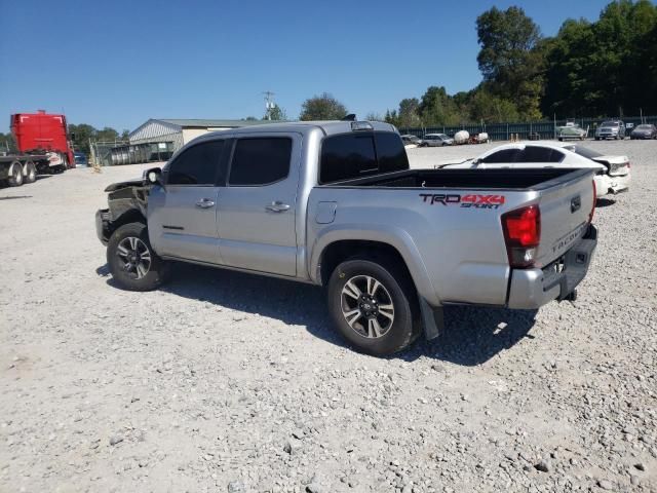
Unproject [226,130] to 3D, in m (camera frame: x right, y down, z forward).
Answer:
(-1.06, -1.20, 5.36)

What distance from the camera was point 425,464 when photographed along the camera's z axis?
2986 mm

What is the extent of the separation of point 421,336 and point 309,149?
1985mm

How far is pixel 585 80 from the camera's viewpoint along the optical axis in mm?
69438

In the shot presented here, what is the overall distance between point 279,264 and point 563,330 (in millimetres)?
2639

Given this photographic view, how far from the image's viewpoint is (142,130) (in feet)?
228

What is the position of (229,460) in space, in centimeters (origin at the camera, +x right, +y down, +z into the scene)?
(-60, 129, 311)

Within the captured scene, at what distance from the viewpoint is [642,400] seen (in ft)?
11.3

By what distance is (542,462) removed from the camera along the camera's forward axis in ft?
9.57

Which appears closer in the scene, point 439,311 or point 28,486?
point 28,486

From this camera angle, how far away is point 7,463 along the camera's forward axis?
317cm

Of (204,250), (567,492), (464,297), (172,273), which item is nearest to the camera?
(567,492)

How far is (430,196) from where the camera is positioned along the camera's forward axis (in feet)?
12.4

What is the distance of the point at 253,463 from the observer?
10.1 ft

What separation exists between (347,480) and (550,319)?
290cm

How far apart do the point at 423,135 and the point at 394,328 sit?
208ft

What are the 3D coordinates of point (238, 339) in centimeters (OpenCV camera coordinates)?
(-85, 88, 488)

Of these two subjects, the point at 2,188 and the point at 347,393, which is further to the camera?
the point at 2,188

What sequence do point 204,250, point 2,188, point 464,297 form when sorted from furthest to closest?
point 2,188 > point 204,250 > point 464,297

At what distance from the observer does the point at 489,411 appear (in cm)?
349

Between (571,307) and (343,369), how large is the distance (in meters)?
2.54

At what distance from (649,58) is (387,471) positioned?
74.9m

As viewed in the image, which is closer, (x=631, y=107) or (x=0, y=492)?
(x=0, y=492)
